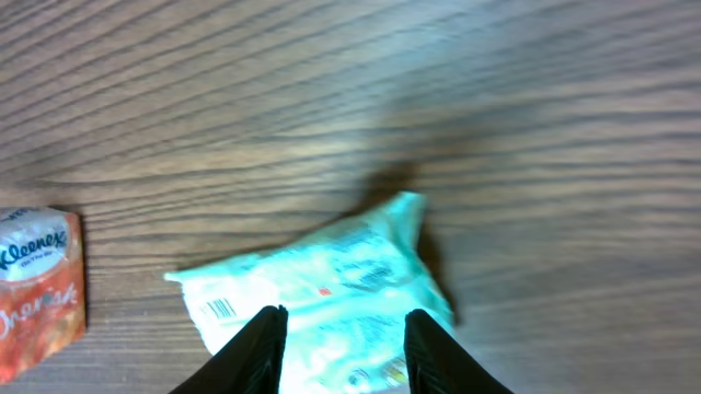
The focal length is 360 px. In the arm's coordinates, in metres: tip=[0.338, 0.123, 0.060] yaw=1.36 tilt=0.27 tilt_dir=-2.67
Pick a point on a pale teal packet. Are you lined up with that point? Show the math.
Pale teal packet: at (348, 279)
Going straight down, the gripper lands at: (366, 261)
Gap right in the image ≈ -0.006 m
Gap up in the image ≈ -0.009 m
Image right, in the arm's axes = (cos(yaw), sin(yaw)) = (cos(1.36), sin(1.36)) = (0.209, 0.978)
Image up, in the arm's axes = (-sin(yaw), cos(yaw)) = (-0.978, 0.209)
Move = gap right * image right + gap up * image up = -0.006 * (0.209, 0.978) + (-0.009) * (-0.978, 0.209) = (0.008, -0.008) m
New position = tip + move = (0.338, 0.123) + (0.008, -0.008) = (0.346, 0.115) m
Length of the move = sqrt(0.008^2 + (-0.008)^2) = 0.011 m
Lined up (within 0.02 m)? 0.011 < 0.02, so yes
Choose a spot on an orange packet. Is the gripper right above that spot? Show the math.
Orange packet: at (42, 286)
Going straight down, the gripper lands at: (366, 261)
Gap right in the image ≈ -0.161 m
Gap up in the image ≈ -0.028 m
Image right, in the arm's axes = (cos(yaw), sin(yaw)) = (cos(1.36), sin(1.36)) = (0.209, 0.978)
Image up, in the arm's axes = (-sin(yaw), cos(yaw)) = (-0.978, 0.209)
Move = gap right * image right + gap up * image up = -0.161 * (0.209, 0.978) + (-0.028) * (-0.978, 0.209) = (-0.006, -0.163) m
New position = tip + move = (0.338, 0.123) + (-0.006, -0.163) = (0.332, -0.040) m
Length of the move = sqrt((-0.006)^2 + (-0.163)^2) = 0.163 m
Lined up (within 0.02 m)? 0.163 >= 0.02, so no
